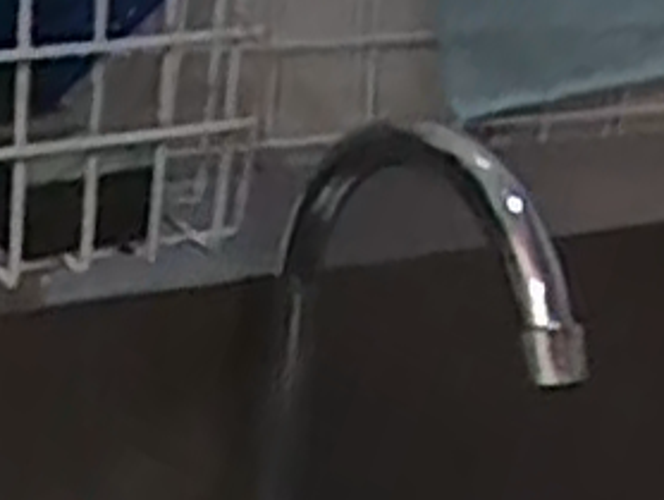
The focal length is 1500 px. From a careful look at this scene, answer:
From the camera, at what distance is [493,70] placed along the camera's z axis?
695mm

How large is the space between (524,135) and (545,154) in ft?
0.099

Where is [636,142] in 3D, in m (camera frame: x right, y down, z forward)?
(0.156, -0.055, 0.789)

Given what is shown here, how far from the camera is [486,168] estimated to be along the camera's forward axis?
1.639 ft

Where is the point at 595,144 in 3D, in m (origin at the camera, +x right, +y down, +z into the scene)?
(0.134, -0.053, 0.779)

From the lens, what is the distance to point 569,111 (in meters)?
0.758

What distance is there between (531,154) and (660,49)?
0.087 meters

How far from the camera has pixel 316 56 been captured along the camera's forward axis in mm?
655

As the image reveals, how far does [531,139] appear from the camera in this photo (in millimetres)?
740

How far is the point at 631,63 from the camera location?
76.4 cm

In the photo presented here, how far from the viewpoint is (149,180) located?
438 millimetres

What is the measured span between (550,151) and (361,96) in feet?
0.423

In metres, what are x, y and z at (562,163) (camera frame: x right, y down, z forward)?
(0.114, -0.042, 0.760)

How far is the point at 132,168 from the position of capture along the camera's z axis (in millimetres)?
437

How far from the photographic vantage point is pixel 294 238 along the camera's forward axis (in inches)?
23.27
